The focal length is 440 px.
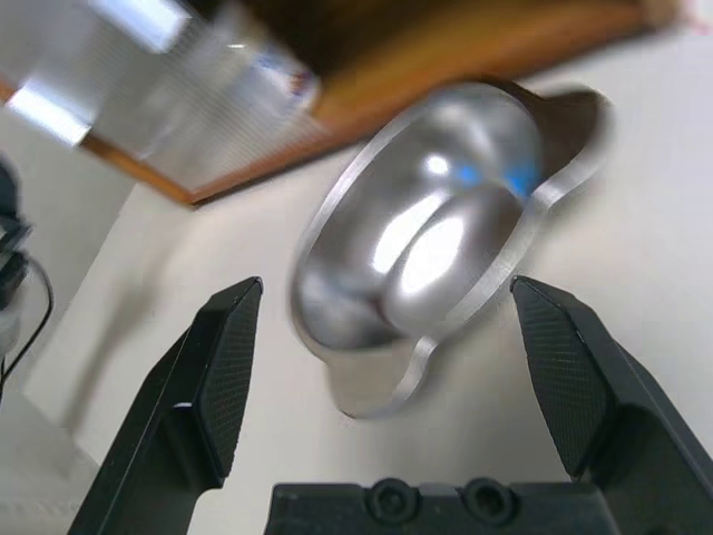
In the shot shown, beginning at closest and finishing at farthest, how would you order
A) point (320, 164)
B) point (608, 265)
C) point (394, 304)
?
point (608, 265)
point (394, 304)
point (320, 164)

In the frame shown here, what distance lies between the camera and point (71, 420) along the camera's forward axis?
48.8 cm

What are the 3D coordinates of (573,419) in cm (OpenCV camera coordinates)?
(4.1, 2.8, 8.1)

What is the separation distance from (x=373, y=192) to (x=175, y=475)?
7.92 inches

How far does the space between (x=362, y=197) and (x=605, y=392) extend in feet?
0.638

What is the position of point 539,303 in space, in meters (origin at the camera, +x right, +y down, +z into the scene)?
(0.042, 0.008, 0.098)

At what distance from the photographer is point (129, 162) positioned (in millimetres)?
443

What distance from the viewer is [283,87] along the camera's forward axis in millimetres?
342

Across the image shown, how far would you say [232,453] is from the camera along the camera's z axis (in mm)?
82

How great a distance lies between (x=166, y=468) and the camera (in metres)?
0.068

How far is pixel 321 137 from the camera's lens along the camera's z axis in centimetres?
34.7

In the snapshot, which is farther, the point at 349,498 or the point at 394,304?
the point at 394,304

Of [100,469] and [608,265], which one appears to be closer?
[100,469]

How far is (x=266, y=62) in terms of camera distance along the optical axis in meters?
0.330

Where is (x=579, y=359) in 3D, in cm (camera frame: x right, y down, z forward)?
(4.2, 1.7, 7.9)

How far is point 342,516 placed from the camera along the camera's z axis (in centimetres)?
6.1

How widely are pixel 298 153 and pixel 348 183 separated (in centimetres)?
13.8

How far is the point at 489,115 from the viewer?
0.677 feet

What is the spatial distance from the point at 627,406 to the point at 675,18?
20.5 centimetres

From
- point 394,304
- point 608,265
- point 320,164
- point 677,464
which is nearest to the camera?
point 677,464

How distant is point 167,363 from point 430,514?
4.9cm

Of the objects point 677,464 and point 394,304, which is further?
point 394,304
